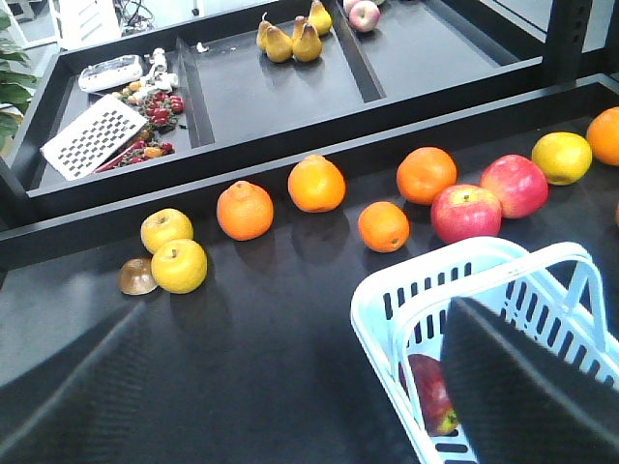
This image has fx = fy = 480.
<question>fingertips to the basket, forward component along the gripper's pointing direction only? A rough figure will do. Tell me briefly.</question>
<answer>Roughly 34 cm ahead of the tips.</answer>
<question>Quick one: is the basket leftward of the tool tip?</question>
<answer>nope</answer>
